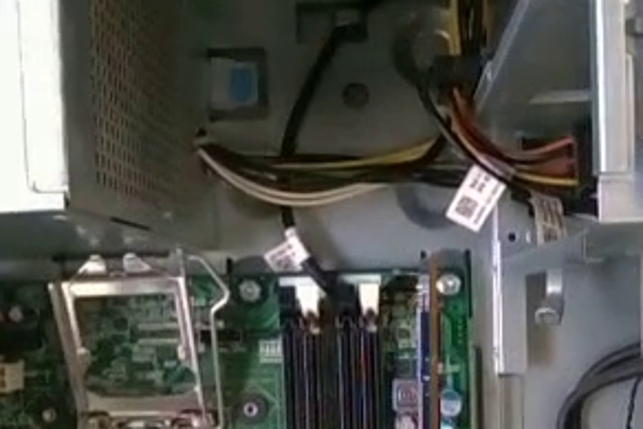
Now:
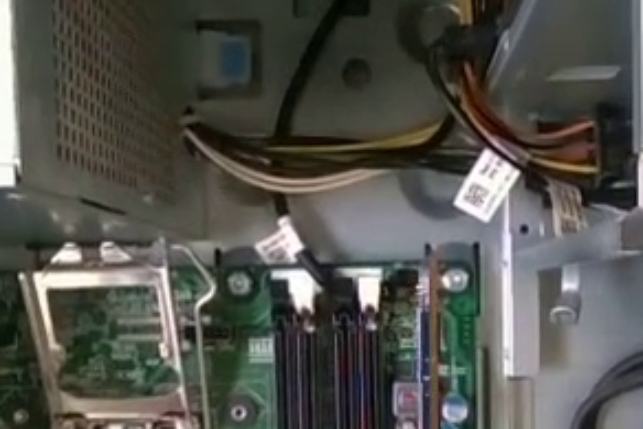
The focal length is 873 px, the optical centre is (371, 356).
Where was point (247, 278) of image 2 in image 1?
[257, 285]
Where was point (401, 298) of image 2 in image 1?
[399, 301]
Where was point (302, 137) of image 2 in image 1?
[306, 155]
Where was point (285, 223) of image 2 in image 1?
[291, 234]
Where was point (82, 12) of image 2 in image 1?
[114, 53]
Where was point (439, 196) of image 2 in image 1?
[433, 208]
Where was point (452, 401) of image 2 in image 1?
[447, 396]
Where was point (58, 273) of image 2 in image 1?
[84, 283]
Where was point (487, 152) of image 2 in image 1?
[476, 168]
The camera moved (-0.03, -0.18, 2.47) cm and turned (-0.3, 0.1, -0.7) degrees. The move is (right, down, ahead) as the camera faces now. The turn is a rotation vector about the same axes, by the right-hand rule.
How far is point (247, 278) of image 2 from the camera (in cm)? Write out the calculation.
Match in image 1: (257, 285)
Lens distortion: small
Corrected for the turn = (257, 285) rotated by (0.3, -0.1, 0.7) degrees = (256, 279)
Shift in x = 256 - 247 = 9 px, too small to triangulate
Estimated depth ~ 29.1 cm
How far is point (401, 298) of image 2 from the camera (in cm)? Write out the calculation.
Match in image 1: (399, 301)
Lens distortion: small
Corrected for the turn = (399, 301) rotated by (0.3, -0.1, 0.7) degrees = (398, 297)
Shift in x = 398 - 401 = -3 px, too small to triangulate
Estimated depth ~ 29.1 cm
